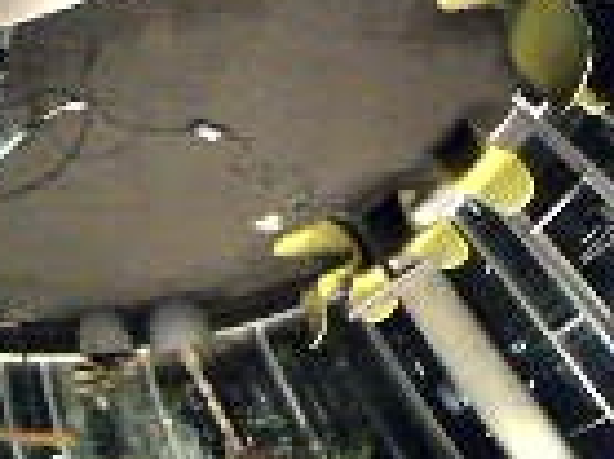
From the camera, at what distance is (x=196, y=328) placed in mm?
2822

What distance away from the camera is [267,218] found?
226.5 cm

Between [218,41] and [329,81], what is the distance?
23.26 inches

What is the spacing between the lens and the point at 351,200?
8.675ft

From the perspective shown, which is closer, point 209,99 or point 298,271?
point 209,99

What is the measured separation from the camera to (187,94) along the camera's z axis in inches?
44.71

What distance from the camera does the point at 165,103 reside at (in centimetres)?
113.2

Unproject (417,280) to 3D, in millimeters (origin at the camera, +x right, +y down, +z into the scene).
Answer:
(1057, 546, 3422)

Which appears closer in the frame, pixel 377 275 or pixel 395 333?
pixel 377 275

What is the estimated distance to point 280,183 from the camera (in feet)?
6.434

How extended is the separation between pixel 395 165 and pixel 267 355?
234.8cm

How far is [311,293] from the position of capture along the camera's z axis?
256.5cm

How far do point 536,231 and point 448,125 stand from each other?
164.3 centimetres

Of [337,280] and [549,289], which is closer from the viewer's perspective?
[337,280]

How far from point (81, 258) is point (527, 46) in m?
2.509

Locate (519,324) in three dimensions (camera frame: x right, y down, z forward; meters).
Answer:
(3.369, 1.891, 5.342)

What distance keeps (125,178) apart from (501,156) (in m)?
2.519

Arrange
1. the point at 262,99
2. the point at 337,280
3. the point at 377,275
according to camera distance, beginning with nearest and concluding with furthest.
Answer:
the point at 262,99
the point at 337,280
the point at 377,275

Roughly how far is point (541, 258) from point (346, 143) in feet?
8.324

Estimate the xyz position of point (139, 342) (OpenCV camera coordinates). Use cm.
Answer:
(-151.2, 119.5, 316.1)

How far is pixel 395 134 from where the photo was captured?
6.924 ft

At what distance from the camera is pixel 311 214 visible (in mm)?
2517

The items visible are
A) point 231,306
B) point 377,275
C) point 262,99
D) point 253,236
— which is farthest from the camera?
point 231,306
